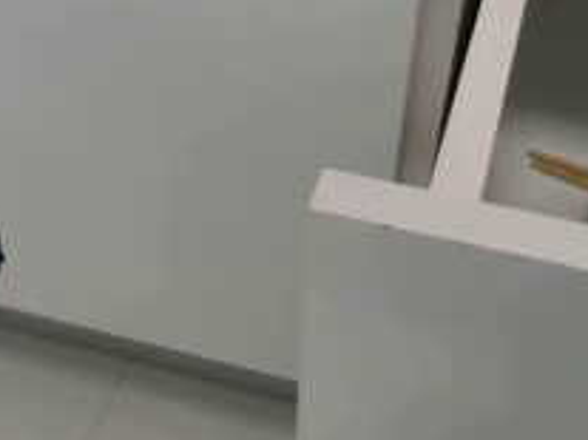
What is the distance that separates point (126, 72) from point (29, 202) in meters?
0.15

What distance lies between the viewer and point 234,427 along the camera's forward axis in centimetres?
76.4

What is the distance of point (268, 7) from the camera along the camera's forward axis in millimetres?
489

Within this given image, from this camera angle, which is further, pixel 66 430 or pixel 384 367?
pixel 66 430

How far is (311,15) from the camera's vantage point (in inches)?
19.15

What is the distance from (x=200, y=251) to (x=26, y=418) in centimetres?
26.1

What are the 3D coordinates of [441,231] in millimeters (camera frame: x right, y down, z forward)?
(38, 3, 240)

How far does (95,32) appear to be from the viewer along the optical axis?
1.731ft

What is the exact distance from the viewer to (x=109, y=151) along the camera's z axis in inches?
23.06

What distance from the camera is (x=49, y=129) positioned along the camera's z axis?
586 millimetres

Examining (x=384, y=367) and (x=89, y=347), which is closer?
(x=384, y=367)

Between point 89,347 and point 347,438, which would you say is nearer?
point 347,438

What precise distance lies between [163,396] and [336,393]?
0.50m

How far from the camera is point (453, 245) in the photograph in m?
0.24

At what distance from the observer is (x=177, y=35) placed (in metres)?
0.52

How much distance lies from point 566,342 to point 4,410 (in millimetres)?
620

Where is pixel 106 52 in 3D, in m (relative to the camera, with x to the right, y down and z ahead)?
(-0.106, -0.094, 0.534)

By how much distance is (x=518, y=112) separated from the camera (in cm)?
55.1

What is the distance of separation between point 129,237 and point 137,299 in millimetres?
64

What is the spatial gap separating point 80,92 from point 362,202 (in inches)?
13.75

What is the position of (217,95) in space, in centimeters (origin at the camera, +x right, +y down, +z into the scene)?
(-4.3, -7.0, 53.4)
